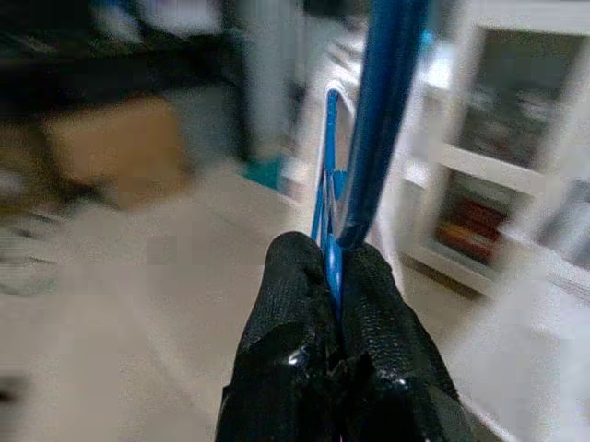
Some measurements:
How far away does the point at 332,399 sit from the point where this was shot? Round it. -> 6 centimeters.
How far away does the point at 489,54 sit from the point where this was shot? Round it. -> 90 centimeters.
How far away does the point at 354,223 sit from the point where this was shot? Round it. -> 7 centimeters.
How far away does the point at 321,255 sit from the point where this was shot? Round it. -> 8 centimeters.
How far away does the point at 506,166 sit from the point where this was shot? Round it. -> 94 centimeters.
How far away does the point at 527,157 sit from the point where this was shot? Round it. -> 93 centimeters.
